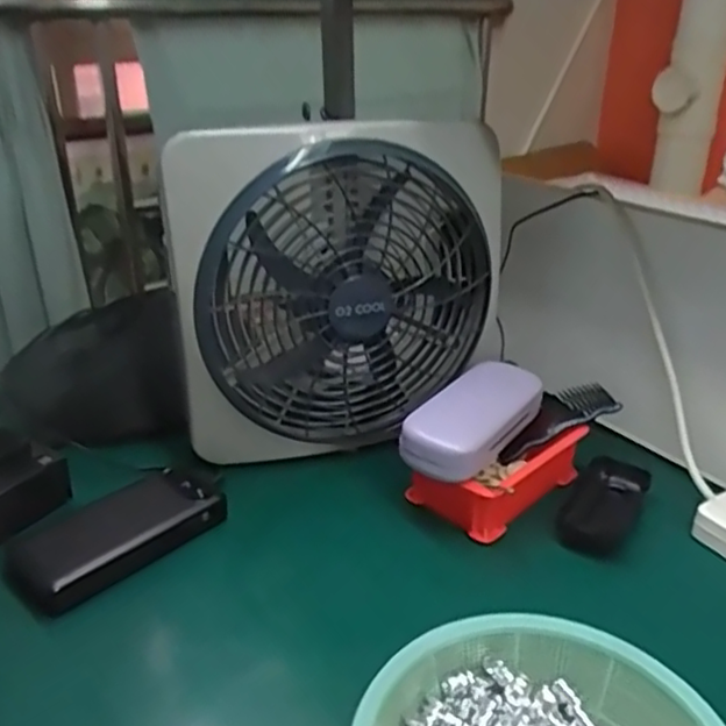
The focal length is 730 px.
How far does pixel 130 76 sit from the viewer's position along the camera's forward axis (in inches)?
66.05

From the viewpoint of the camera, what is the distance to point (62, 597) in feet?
1.682

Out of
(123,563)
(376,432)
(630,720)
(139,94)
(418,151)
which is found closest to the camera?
(630,720)

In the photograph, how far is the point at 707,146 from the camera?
7.325 ft

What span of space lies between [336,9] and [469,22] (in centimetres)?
133.7

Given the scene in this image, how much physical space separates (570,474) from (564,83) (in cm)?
221.9

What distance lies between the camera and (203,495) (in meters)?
0.601

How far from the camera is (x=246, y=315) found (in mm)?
609

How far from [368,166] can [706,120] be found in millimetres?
1998

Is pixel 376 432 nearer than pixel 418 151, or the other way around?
pixel 418 151

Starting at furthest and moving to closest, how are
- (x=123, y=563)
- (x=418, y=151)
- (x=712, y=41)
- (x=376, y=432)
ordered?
(x=712, y=41) → (x=376, y=432) → (x=418, y=151) → (x=123, y=563)

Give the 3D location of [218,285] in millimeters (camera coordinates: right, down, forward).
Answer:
(-119, -64, 598)

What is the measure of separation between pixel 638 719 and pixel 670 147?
88.11 inches

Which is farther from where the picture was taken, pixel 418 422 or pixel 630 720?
pixel 418 422

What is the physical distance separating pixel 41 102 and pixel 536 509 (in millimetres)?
1214

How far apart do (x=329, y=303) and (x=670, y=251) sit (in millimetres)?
312

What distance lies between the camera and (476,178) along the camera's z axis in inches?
25.02

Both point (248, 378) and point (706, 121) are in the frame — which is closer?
point (248, 378)

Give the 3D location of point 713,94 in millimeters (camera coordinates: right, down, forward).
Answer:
(1055, -807, 2183)

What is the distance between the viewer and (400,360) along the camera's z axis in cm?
67.4

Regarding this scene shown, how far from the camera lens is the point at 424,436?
576 millimetres

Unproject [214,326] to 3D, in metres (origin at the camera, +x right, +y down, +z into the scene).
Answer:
(-0.126, -0.031, 0.615)

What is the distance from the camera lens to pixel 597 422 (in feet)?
2.143
